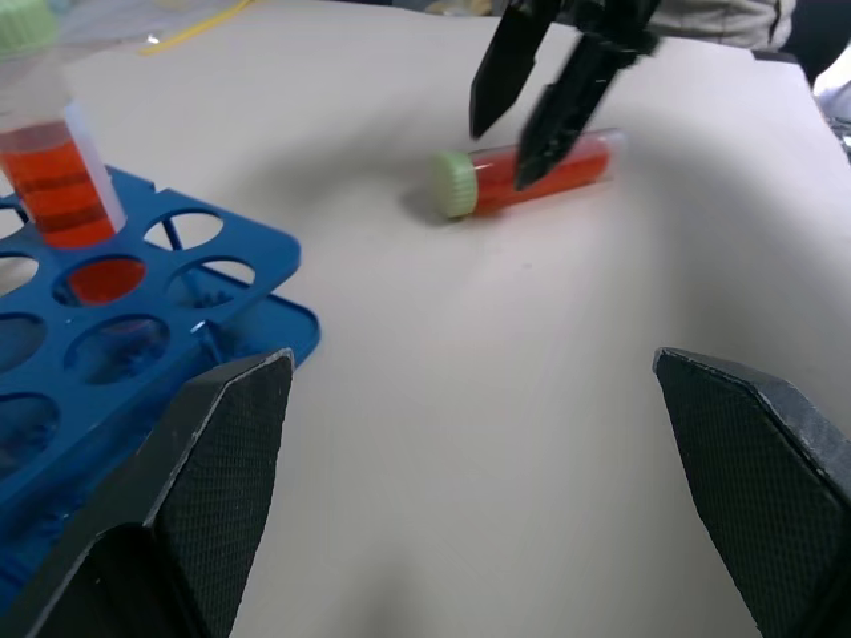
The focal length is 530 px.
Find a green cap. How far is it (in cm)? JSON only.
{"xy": [454, 182], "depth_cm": 26.2}
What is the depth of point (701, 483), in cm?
8.5
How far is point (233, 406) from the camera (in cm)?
7.4
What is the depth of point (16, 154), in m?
0.16
